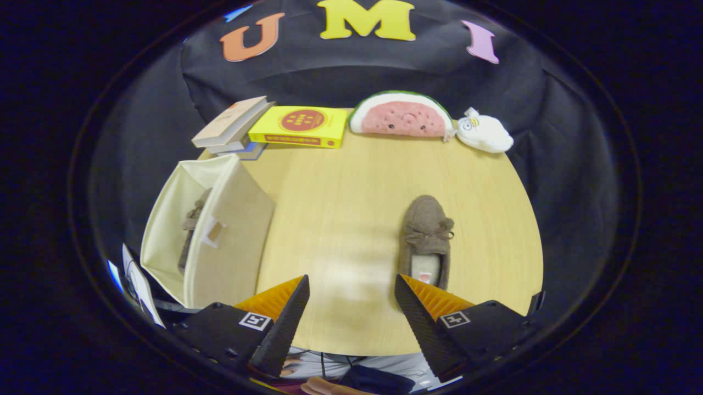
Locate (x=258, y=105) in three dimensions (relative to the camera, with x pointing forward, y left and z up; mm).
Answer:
(459, 345, 386)

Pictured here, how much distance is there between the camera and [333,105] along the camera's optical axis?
662 millimetres

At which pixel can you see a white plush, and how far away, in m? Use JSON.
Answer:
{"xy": [486, 134], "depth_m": 0.388}

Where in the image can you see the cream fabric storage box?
[211, 233]

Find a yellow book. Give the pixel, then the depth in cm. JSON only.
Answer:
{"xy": [301, 126], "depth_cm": 42.5}

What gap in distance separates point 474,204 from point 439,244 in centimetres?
21.3

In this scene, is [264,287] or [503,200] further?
[503,200]

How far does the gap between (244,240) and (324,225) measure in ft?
0.487

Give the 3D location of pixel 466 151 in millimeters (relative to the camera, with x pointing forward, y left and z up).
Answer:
(452, -341, 177)

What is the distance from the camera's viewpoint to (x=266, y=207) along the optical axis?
12.04 inches

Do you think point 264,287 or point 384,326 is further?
point 264,287

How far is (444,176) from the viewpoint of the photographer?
39.2 cm

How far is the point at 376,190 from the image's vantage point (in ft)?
1.213

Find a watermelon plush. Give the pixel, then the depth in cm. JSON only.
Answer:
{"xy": [402, 115], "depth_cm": 40.4}

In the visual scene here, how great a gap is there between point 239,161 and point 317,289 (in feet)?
0.841

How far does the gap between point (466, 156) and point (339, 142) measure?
1.219 feet

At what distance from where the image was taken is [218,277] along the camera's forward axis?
0.154 metres

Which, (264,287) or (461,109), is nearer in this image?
(264,287)

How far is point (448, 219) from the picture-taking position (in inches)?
9.27

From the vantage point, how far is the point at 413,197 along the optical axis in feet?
1.173

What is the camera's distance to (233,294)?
6.89 inches

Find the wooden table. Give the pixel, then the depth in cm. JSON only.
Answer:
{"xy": [351, 192], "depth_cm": 36.6}
